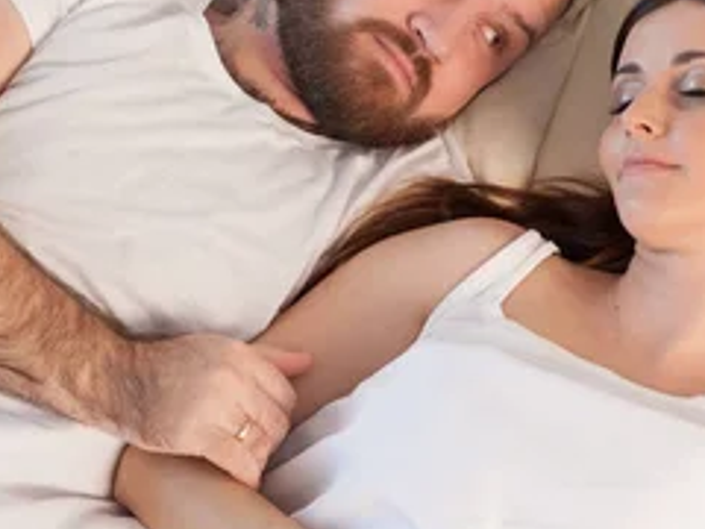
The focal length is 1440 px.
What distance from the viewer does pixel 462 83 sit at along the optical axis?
4.84ft

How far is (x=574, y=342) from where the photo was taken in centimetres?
138

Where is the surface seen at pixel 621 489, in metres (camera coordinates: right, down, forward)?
(0.23, 0.19, 1.23)

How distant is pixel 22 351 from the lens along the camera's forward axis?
53.7 inches

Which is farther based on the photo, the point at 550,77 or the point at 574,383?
the point at 550,77

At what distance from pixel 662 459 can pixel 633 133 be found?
0.30 m

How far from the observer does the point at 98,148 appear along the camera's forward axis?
57.5 inches

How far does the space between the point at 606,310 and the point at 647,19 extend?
0.96 feet

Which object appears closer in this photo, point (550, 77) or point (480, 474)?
point (480, 474)

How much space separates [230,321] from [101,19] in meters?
0.34

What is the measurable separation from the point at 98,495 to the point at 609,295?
1.74 ft

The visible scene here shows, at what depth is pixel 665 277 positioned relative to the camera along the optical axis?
1386 mm

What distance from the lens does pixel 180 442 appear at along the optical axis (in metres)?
1.35

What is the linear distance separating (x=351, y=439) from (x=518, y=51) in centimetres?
46

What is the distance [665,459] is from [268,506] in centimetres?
36

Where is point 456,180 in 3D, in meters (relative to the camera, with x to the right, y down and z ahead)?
(0.11, -0.09, 1.56)

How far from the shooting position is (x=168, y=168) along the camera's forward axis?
1473mm

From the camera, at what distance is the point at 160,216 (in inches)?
57.3

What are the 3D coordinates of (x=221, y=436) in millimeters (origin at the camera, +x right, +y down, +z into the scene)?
(-117, 156, 1346)

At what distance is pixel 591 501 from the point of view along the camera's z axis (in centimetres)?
123
